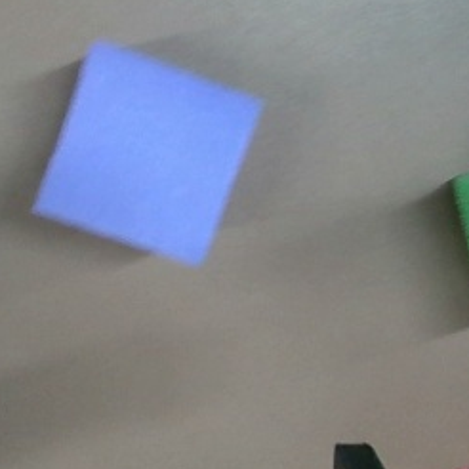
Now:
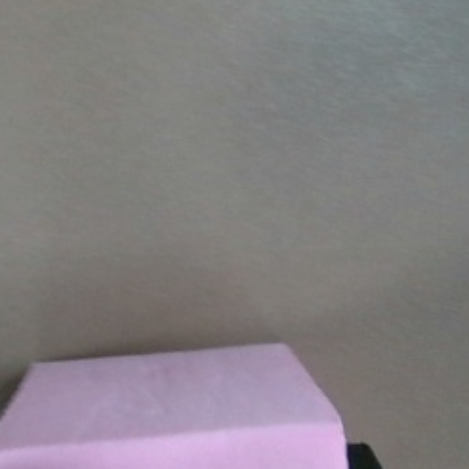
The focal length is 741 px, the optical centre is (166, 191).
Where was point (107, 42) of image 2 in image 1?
out of view
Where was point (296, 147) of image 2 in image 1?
out of view
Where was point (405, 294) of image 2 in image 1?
out of view
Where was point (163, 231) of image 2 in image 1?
out of view
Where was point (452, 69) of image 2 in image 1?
out of view
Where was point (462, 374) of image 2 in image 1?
out of view
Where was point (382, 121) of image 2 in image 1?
out of view
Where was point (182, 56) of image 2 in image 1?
out of view
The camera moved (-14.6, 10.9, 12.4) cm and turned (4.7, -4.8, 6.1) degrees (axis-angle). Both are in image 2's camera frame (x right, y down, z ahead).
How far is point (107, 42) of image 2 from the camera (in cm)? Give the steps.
Same point in image 1: out of view, so can't triangulate
Depth ~ 17.9 cm
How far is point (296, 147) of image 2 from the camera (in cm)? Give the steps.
Same point in image 1: out of view, so can't triangulate
Depth ~ 18.1 cm
